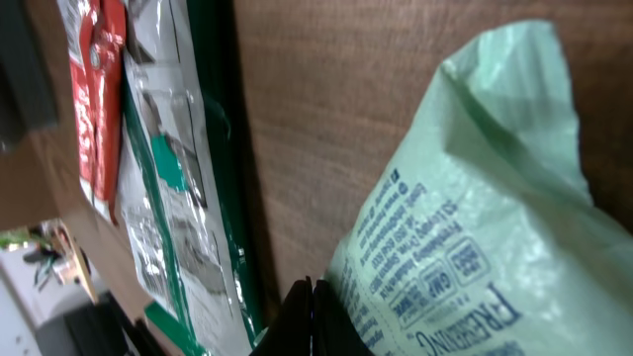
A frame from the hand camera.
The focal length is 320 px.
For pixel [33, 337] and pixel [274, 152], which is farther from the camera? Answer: pixel [33, 337]
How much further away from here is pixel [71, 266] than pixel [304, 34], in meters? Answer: 1.659
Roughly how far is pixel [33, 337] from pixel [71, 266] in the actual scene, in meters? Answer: 0.781
